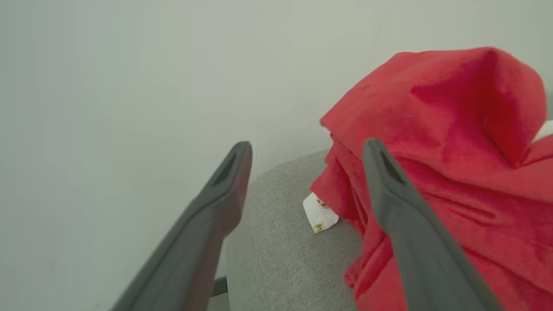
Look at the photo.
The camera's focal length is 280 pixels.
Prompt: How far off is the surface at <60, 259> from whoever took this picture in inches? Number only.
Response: 18.1

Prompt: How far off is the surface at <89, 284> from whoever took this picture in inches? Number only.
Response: 20.1

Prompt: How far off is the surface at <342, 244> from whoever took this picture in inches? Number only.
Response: 7.7

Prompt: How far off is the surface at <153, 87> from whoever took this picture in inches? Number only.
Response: 12.7

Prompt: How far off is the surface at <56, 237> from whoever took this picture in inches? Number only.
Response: 16.8

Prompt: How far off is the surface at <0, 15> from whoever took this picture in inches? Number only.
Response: 9.7

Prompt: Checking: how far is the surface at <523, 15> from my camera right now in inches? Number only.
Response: 14.7

